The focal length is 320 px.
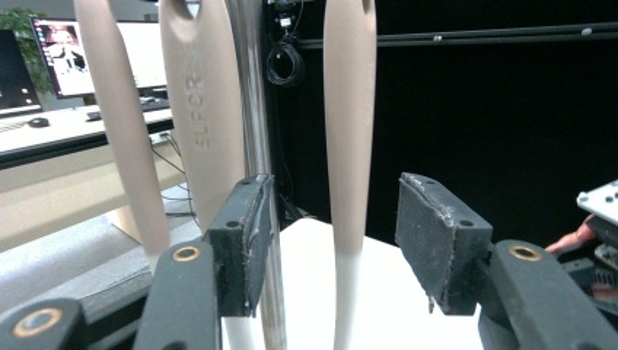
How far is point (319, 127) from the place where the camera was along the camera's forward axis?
1.420 meters

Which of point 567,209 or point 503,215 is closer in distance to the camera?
point 567,209

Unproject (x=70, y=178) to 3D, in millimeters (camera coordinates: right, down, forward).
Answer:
(-1032, 14, 1362)

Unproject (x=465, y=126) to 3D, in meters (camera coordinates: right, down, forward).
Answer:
(0.523, -0.164, 1.048)

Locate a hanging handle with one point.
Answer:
[349,146]

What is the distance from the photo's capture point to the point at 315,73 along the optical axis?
1338mm

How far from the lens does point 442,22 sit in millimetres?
997

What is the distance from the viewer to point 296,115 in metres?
1.480

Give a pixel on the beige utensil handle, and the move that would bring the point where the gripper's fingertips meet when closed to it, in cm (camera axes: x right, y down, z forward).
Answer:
[200, 110], offset (-4.4, -2.8, -1.4)

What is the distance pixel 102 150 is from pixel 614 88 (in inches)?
72.13

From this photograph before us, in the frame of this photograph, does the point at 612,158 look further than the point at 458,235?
Yes

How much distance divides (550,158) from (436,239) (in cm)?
109.1

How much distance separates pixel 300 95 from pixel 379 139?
41.6 centimetres

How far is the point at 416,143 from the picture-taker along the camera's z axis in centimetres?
117.1

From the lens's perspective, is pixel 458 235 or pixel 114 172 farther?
pixel 114 172

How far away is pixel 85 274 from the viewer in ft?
5.317

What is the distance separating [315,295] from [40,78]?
174.5cm

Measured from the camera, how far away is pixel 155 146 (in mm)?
1586

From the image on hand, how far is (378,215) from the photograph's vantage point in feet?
4.535
